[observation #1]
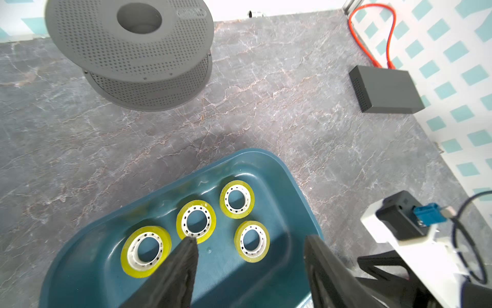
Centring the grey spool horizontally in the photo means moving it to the right.
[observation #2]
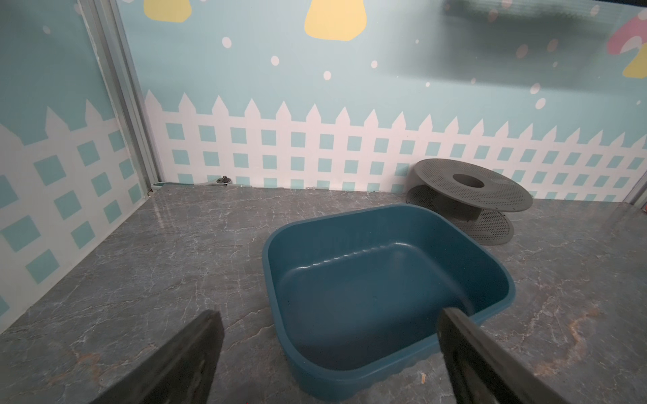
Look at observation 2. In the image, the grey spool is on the right.
